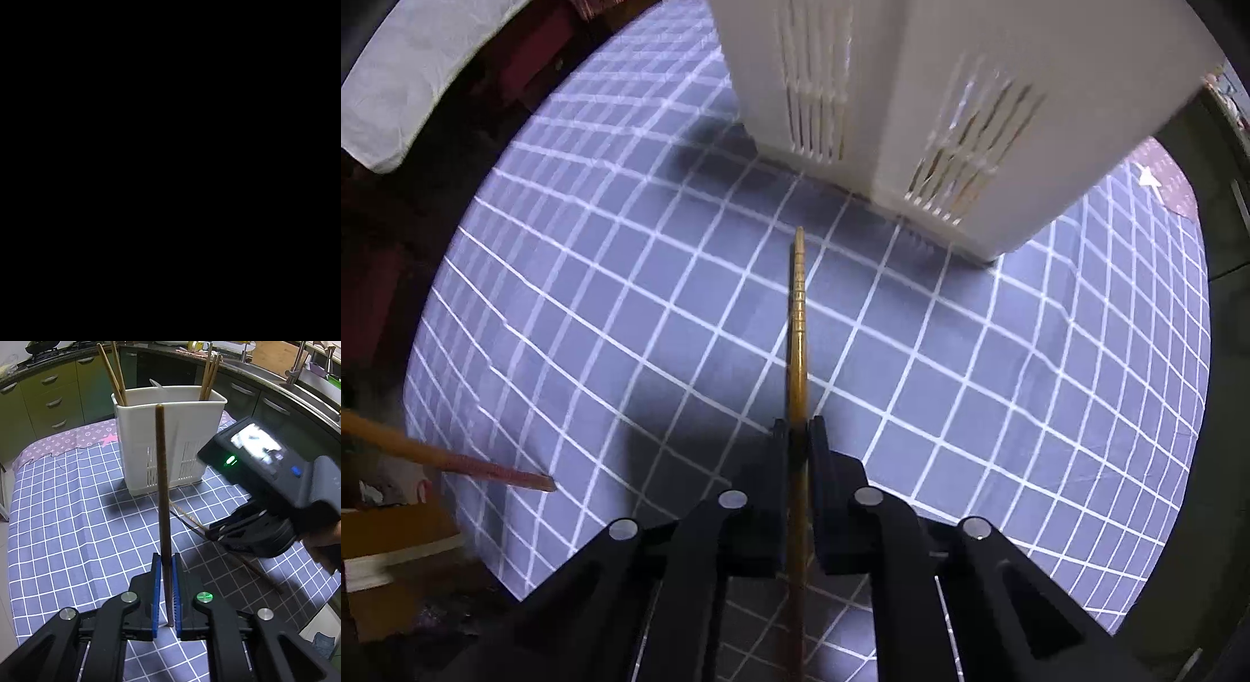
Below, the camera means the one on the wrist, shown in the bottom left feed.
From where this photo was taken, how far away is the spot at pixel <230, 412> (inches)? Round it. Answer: About 35in.
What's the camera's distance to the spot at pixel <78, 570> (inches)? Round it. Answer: It's 9in away.
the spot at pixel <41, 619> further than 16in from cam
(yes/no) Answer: no
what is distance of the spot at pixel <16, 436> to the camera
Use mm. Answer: I'd estimate 1161mm.
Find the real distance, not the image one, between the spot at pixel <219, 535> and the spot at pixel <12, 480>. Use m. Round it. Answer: Somewhere around 1.74m.
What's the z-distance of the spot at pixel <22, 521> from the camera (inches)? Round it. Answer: Estimated at 10in.
